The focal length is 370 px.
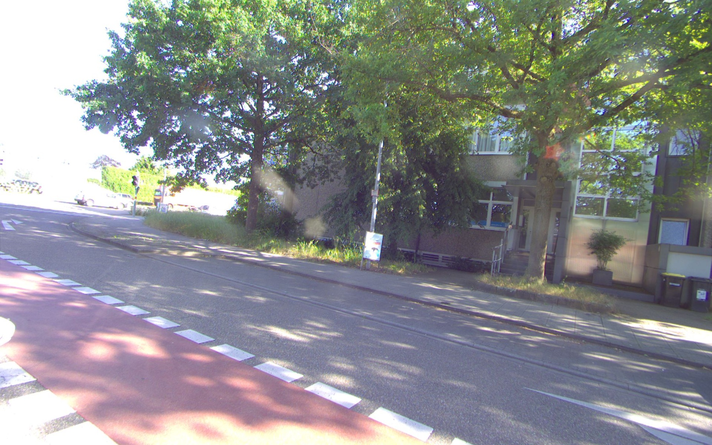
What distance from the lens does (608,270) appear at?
46.9ft

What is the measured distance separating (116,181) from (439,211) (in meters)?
63.0

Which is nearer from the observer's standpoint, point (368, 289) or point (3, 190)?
point (368, 289)

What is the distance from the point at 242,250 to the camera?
46.0 feet

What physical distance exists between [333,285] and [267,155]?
14.1 metres

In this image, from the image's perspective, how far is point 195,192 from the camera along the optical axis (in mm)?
63678

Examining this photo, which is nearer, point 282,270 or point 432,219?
point 282,270

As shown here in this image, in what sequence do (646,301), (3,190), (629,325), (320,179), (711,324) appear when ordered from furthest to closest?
(3,190) > (320,179) > (646,301) > (711,324) > (629,325)

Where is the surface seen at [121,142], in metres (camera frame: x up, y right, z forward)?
(3.42, -9.33, 14.45)

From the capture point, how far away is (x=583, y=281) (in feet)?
48.6

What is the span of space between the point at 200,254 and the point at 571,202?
13.8 meters

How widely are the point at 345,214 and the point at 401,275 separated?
400cm

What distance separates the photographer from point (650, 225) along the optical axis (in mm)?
15586

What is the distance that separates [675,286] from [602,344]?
7.80 m

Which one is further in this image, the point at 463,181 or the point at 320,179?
the point at 320,179

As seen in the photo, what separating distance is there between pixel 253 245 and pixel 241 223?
5232 mm

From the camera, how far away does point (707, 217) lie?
14.6 meters

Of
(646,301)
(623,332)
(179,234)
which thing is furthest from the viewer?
(179,234)

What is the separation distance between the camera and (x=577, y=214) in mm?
16897

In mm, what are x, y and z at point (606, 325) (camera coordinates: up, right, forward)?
(-1911, 5323, 7810)

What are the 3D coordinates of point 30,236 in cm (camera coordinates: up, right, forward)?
(-11, -1063, 1190)

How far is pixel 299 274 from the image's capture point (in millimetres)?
10275

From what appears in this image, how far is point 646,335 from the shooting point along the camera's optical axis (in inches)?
289
